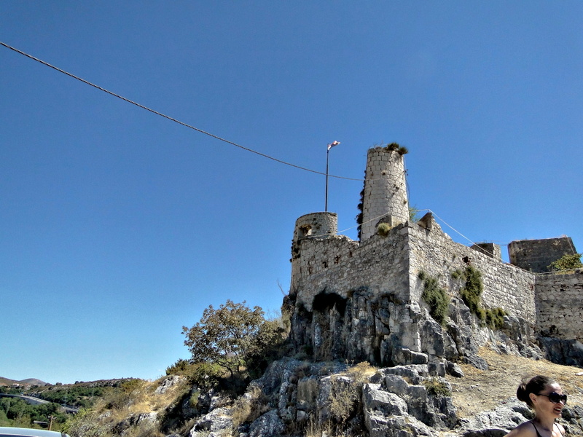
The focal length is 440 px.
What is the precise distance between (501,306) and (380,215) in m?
6.74

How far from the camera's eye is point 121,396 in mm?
24688

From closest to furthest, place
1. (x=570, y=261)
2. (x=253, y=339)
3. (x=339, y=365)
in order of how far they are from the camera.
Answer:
(x=339, y=365) < (x=253, y=339) < (x=570, y=261)

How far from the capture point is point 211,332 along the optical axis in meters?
20.1

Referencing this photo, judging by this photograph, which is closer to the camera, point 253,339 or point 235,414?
point 235,414

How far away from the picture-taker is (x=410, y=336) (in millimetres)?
15391

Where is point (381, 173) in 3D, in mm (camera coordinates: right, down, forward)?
(4656, -2319, 22750)

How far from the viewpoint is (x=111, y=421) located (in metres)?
22.2

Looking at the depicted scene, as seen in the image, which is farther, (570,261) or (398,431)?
(570,261)

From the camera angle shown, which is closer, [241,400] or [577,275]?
[241,400]

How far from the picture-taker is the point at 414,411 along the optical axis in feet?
40.9

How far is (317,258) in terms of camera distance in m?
22.3

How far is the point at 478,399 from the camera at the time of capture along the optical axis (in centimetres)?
1309

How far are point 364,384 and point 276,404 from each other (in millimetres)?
4232

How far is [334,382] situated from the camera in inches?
561

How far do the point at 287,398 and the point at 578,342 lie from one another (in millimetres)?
13517

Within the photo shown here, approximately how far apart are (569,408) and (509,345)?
6.70m

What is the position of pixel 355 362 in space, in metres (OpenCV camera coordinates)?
(2.37, 5.34, 16.31)

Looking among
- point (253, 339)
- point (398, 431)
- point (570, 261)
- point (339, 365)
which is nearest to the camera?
point (398, 431)

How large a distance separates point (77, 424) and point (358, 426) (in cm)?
1758

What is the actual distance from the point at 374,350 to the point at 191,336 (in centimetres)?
872

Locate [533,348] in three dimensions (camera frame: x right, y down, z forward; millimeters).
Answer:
(10575, 5694, 19250)

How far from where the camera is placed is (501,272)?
68.1 feet
